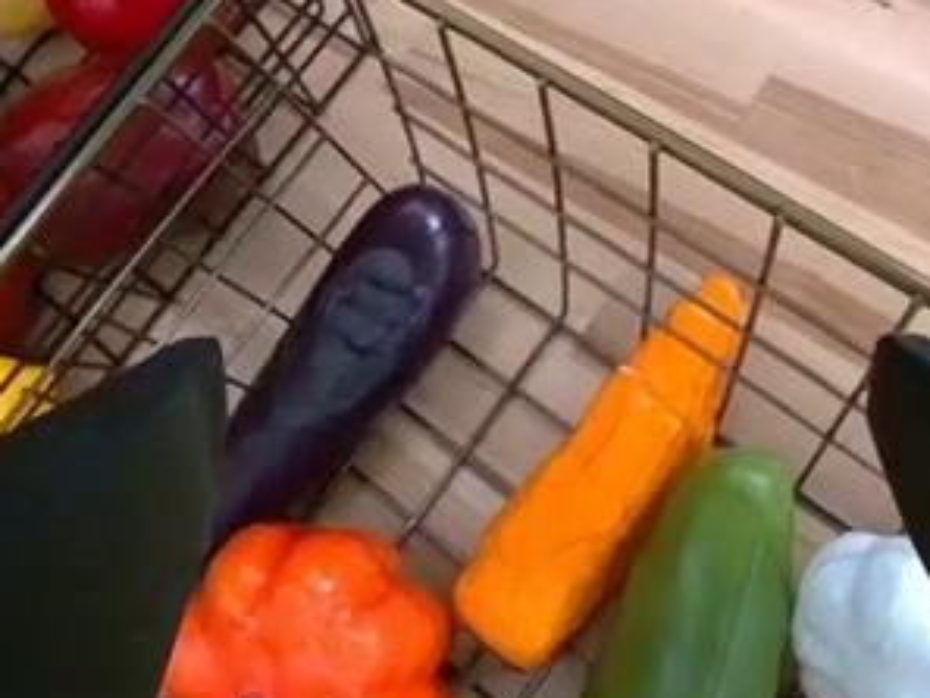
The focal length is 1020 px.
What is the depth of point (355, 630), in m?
0.265
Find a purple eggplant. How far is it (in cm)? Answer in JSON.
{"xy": [374, 336], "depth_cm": 30.5}
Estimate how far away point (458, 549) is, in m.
0.310
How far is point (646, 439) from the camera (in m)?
0.274
